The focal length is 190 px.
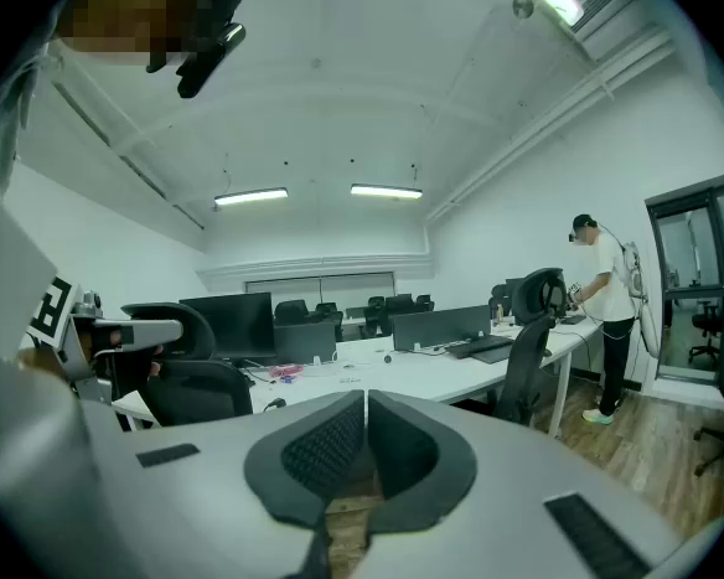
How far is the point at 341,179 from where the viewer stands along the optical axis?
3190mm

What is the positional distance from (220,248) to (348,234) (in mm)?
2906

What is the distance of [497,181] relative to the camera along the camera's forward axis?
2.30 metres

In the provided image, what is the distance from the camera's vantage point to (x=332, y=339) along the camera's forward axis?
1.11 metres

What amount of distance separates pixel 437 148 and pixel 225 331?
3.54m

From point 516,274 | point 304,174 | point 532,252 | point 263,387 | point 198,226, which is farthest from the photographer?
point 198,226

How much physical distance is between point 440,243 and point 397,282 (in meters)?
1.34

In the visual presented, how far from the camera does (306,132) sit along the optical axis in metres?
2.17

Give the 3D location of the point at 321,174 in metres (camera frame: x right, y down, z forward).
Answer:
(-0.713, -2.039, 3.015)

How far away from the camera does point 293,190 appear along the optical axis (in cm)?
331.1

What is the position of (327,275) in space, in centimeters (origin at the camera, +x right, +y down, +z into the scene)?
(-80.4, -32.4, 439.0)

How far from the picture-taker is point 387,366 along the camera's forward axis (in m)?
0.96

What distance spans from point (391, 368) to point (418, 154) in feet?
10.70

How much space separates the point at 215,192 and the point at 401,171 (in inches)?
139.18

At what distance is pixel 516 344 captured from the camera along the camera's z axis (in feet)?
1.25

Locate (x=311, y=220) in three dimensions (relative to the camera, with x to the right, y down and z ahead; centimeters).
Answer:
(-107.8, -149.7, 386.5)

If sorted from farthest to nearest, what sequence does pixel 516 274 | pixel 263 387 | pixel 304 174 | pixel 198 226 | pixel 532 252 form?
1. pixel 198 226
2. pixel 304 174
3. pixel 516 274
4. pixel 532 252
5. pixel 263 387

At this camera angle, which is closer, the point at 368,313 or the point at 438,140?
the point at 438,140

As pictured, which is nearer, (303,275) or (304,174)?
(304,174)

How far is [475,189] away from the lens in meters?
2.76

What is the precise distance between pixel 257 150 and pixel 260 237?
1.81 meters

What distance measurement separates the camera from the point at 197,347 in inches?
14.44

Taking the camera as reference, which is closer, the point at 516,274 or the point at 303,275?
the point at 516,274
